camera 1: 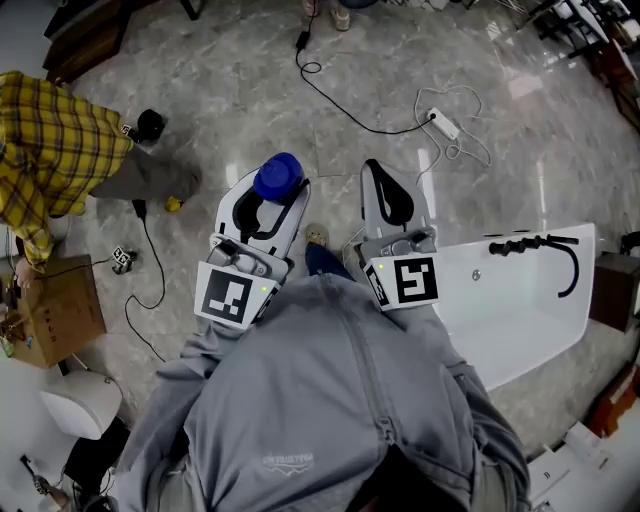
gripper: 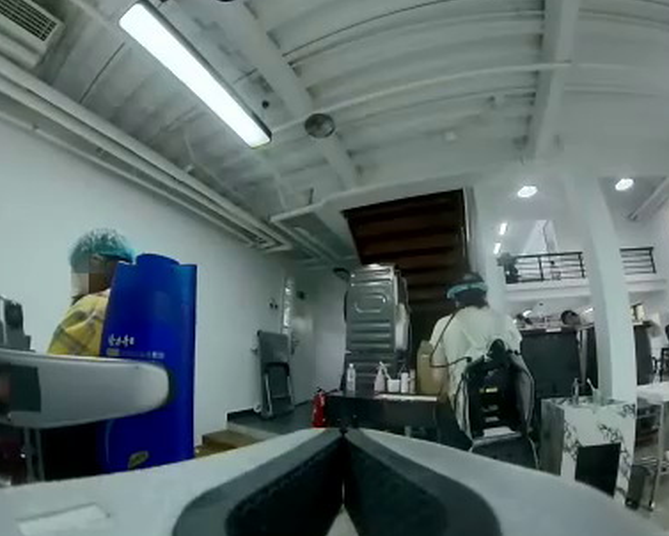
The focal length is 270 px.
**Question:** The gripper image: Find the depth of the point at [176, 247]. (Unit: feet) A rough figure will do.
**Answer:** 8ft

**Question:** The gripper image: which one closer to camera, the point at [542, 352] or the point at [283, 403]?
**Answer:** The point at [542, 352]

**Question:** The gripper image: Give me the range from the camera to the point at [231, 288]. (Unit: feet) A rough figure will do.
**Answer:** 10ft

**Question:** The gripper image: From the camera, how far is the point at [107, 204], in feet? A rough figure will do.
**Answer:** 6ft

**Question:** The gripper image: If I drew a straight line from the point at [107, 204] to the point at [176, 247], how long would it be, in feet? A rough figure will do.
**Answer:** 3ft

